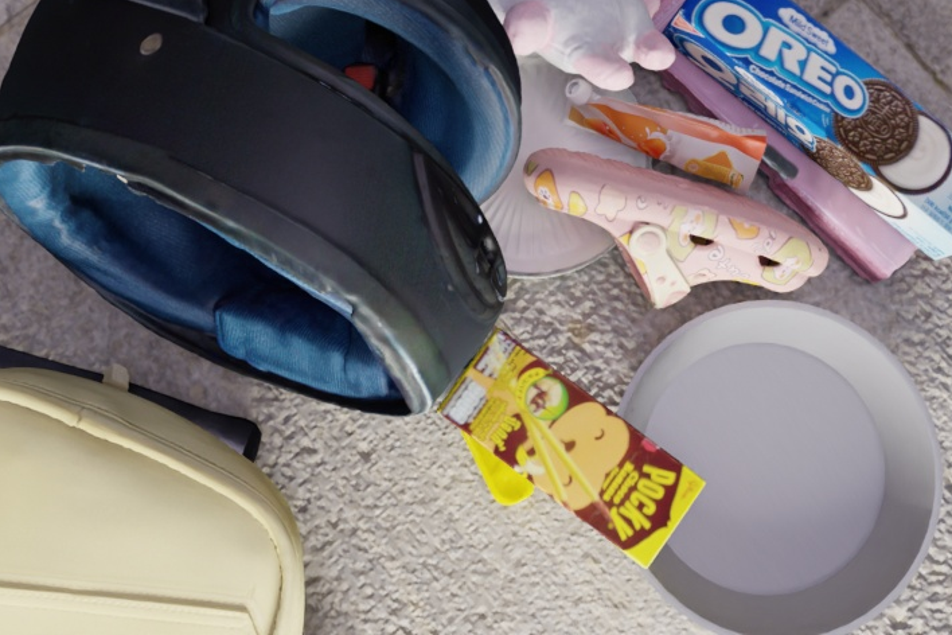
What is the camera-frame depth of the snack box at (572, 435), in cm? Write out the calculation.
Edge pixels: (457, 384), (668, 539)
Real size parallel to the image plane ≈ 15.1 cm
Apparent size = √((668 - 457)² + (539 - 384)²) = 262 px
Focal length ≈ 1230 px
Distance = focal length × real size / apparent size = 1230 × 15.1 / 262 = 70.9 cm
